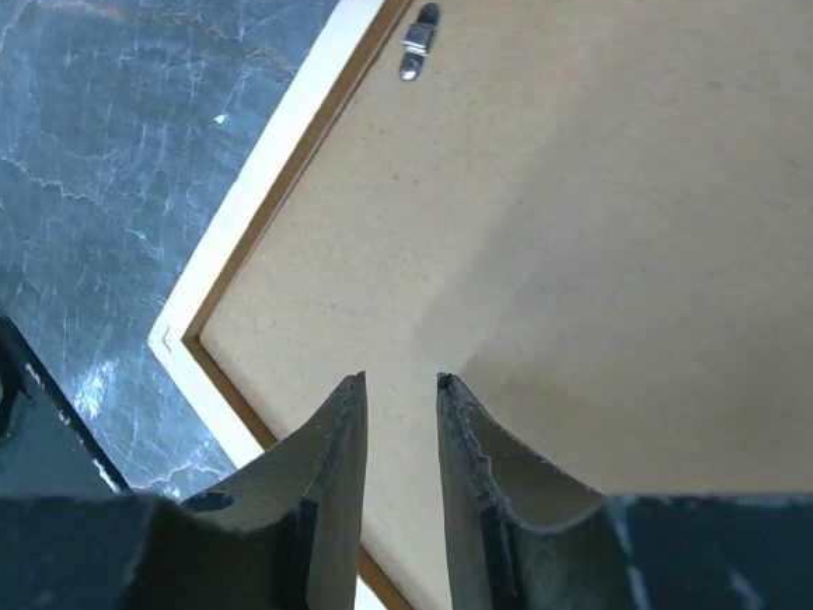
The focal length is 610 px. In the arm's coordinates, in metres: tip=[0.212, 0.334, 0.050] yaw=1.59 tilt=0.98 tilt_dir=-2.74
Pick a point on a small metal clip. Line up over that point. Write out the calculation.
Small metal clip: at (421, 32)
Where the gripper would land: (456, 375)
Error right in the image ~ -0.008 m
Error up in the image ~ 0.100 m
Image right, in the arm's axes = (cos(yaw), sin(yaw)) = (cos(1.59), sin(1.59)) = (-0.019, 1.000)
Image up, in the arm's axes = (-sin(yaw), cos(yaw)) = (-1.000, -0.019)
Move = error right * image right + error up * image up = -0.008 * (-0.019, 1.000) + 0.100 * (-1.000, -0.019) = (-0.100, -0.010) m
New position = tip + move = (0.212, 0.334) + (-0.100, -0.010) = (0.112, 0.324) m
Length of the move = sqrt((-0.100)**2 + (-0.010)**2) = 0.100 m
Lined up to begin with (within 0.02 m)? 0.100 >= 0.02, so no
